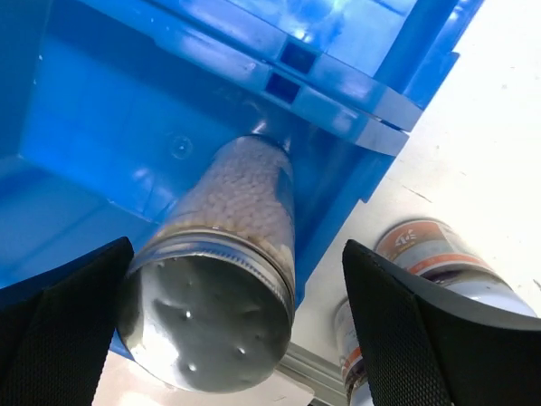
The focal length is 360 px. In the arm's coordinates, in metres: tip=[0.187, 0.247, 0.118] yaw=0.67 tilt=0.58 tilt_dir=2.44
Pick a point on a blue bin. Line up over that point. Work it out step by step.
Blue bin: pixel (105, 91)
Going straight down, the gripper lands at: (236, 247)
Error right in the image ≈ -0.107 m
Error up in the image ≈ 0.062 m
Image right, in the arm's axes = (cos(yaw), sin(yaw)) = (cos(0.67), sin(0.67)) = (0.784, 0.621)
Image up, in the arm's axes = (-sin(yaw), cos(yaw)) = (-0.621, 0.784)
Move = error right × image right + error up × image up = -0.107 × (0.784, 0.621) + 0.062 × (-0.621, 0.784) = (-0.122, -0.018) m
New position = tip + move = (0.187, 0.247) + (-0.122, -0.018) = (0.065, 0.229) m
Length of the move = √((-0.122)² + (-0.018)²) = 0.123 m
Lined up already (within 0.02 m)? 0.123 ≥ 0.02, so no
